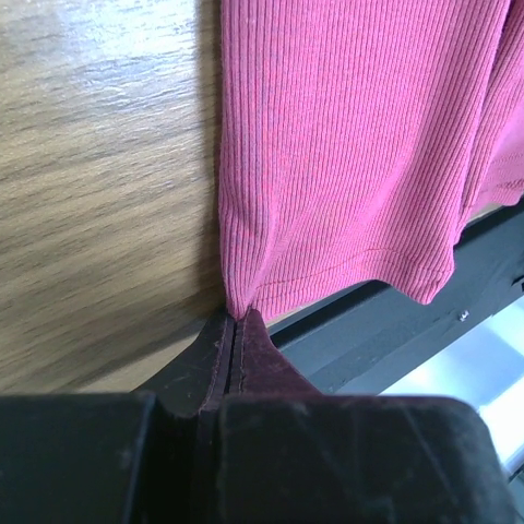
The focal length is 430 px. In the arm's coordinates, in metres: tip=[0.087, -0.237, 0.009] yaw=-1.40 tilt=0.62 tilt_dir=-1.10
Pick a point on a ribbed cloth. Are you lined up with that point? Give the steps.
Ribbed cloth: at (381, 119)
Going straight down, the gripper lands at: (233, 309)
Offset right in the image ≈ 0.050 m
Offset up in the image ≈ 0.059 m
Image right, in the arm's axes = (cos(yaw), sin(yaw)) = (cos(-1.40), sin(-1.40)) = (0.170, -0.985)
Image up, in the arm's axes = (-sin(yaw), cos(yaw)) = (0.985, 0.170)
Move = offset right × image right + offset up × image up = 0.050 × (0.170, -0.985) + 0.059 × (0.985, 0.170) = (0.067, -0.039) m
Goal = tip + move = (0.087, -0.237) + (0.067, -0.039) = (0.154, -0.276) m
Distance to move = √(0.067² + (-0.039)²) = 0.078 m
Lined up (within 0.02 m)? 0.078 ≥ 0.02, so no
